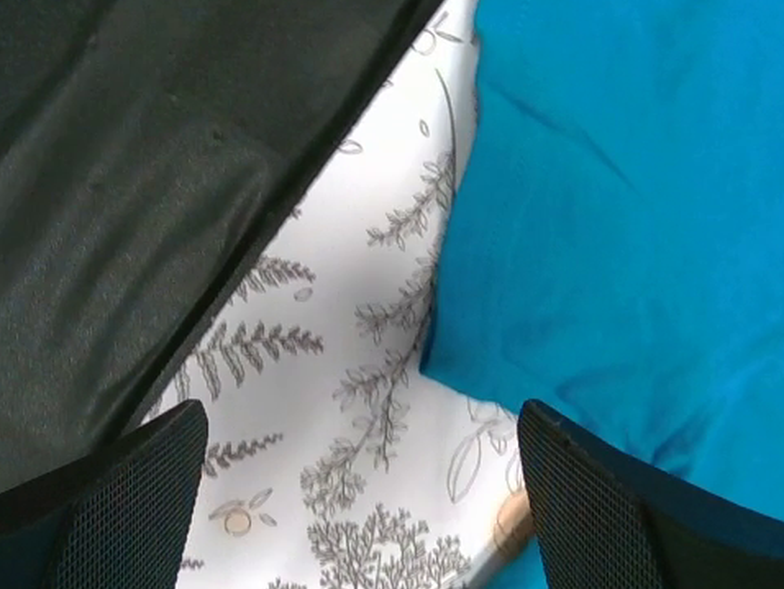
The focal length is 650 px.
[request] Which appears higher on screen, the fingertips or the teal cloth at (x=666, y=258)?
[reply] the teal cloth at (x=666, y=258)
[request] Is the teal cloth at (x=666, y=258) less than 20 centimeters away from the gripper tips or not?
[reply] yes
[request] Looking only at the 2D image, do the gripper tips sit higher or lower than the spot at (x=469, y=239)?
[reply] lower
